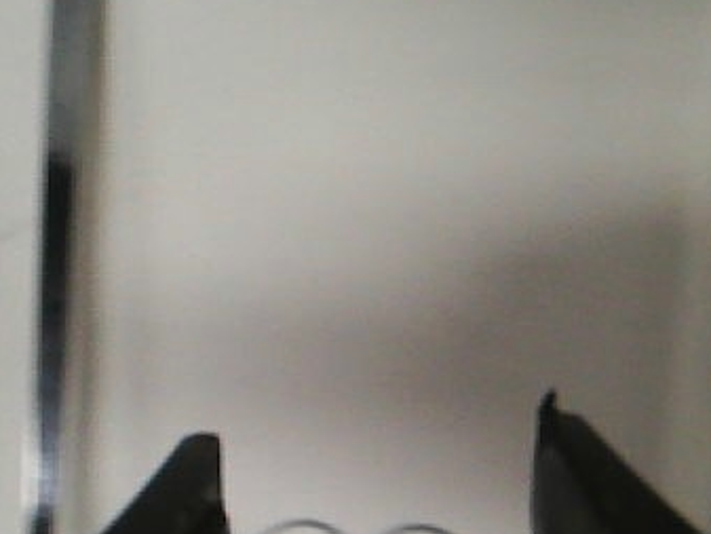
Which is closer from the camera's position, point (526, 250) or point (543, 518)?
point (543, 518)

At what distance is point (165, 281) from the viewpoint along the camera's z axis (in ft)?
0.656

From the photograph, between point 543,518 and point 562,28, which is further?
point 562,28

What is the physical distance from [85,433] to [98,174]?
1.97 inches

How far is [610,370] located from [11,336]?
11.4cm

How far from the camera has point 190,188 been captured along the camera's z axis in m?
0.199

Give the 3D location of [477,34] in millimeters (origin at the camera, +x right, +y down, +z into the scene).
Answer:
(23, -43, 192)

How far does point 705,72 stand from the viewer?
0.186 meters

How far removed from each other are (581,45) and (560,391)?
0.209 ft

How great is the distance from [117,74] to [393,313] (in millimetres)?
70

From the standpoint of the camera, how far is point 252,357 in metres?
0.199

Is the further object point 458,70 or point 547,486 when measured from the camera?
point 458,70

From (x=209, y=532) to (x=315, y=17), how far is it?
121mm

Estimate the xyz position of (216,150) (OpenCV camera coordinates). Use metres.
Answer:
(-0.027, -0.022, 0.198)

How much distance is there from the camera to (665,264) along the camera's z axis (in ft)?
0.619

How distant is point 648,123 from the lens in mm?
189

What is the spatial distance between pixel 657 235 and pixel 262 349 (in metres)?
0.076

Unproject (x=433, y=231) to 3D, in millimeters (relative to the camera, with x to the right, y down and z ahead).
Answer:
(15, -7, 194)

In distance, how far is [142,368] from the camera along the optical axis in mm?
201

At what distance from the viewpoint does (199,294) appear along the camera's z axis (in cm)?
19.9

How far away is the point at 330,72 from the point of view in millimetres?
196
